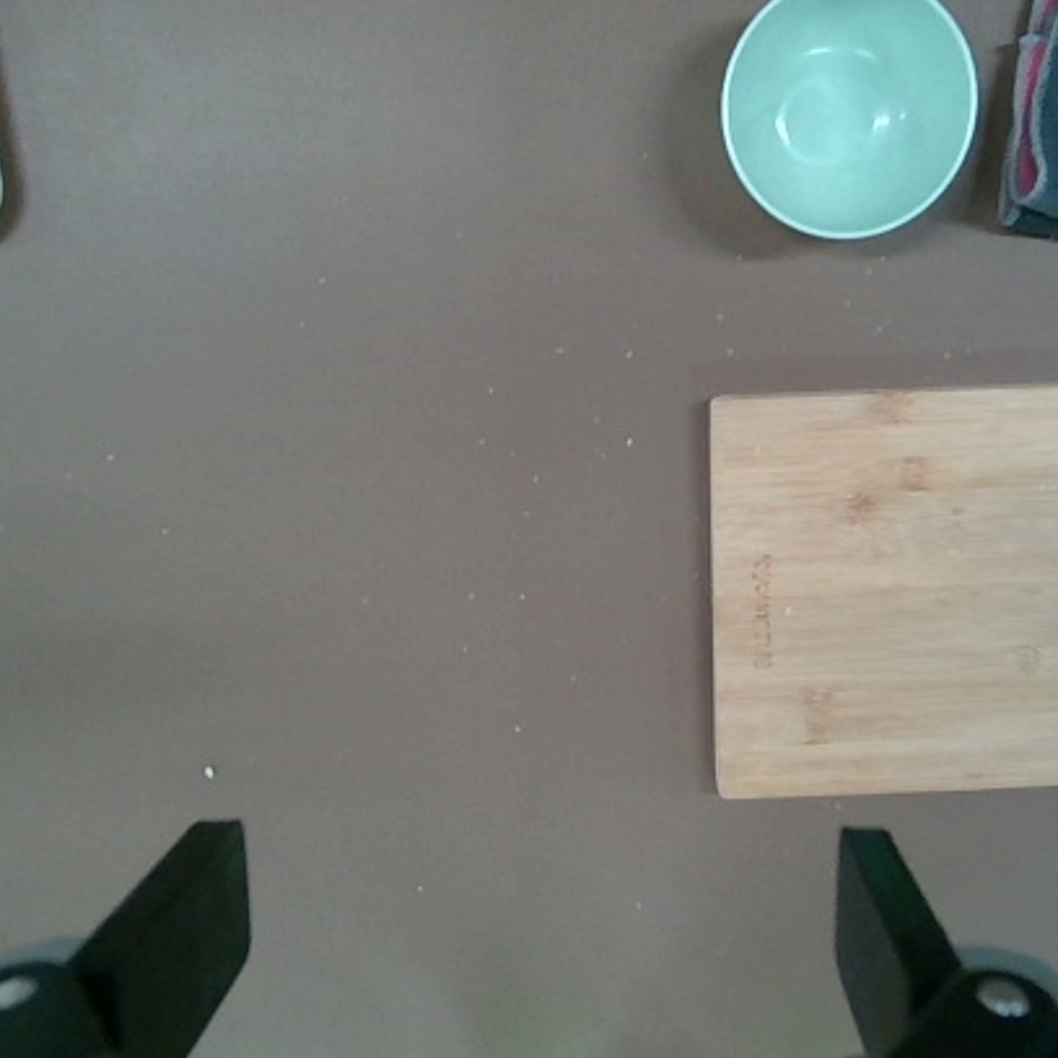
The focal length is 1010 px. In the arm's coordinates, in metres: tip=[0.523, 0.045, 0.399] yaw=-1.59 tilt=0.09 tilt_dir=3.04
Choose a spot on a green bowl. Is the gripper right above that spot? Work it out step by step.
Green bowl: at (851, 73)
Spot straight below the gripper: (596, 448)
Error right in the image ≈ 0.132 m
Error up in the image ≈ 0.192 m
Image right, in the arm's axes = (cos(yaw), sin(yaw)) = (cos(-1.59), sin(-1.59)) = (-0.019, -1.000)
Image up, in the arm's axes = (-sin(yaw), cos(yaw)) = (1.000, -0.019)
Move = error right · image right + error up · image up = 0.132 · (-0.019, -1.000) + 0.192 · (1.000, -0.019) = (0.189, -0.136) m
Target = tip + move = (0.523, 0.045) + (0.189, -0.136) = (0.712, -0.091) m
Distance to move = √(0.189² + (-0.136)²) = 0.233 m
Lined up (within 0.02 m)? 0.233 ≥ 0.02, so no
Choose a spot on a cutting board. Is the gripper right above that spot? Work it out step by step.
Cutting board: at (927, 574)
Spot straight below the gripper: (596, 448)
Error right in the image ≈ 0.184 m
Error up in the image ≈ -0.072 m
Image right, in the arm's axes = (cos(yaw), sin(yaw)) = (cos(-1.59), sin(-1.59)) = (-0.019, -1.000)
Image up, in the arm's axes = (-sin(yaw), cos(yaw)) = (1.000, -0.019)
Move = error right · image right + error up · image up = 0.184 · (-0.019, -1.000) + (-0.072) · (1.000, -0.019) = (-0.075, -0.183) m
Target = tip + move = (0.523, 0.045) + (-0.075, -0.183) = (0.448, -0.138) m
Distance to move = √((-0.075)² + (-0.183)²) = 0.198 m
Lined up (within 0.02 m)? 0.198 ≥ 0.02, so no
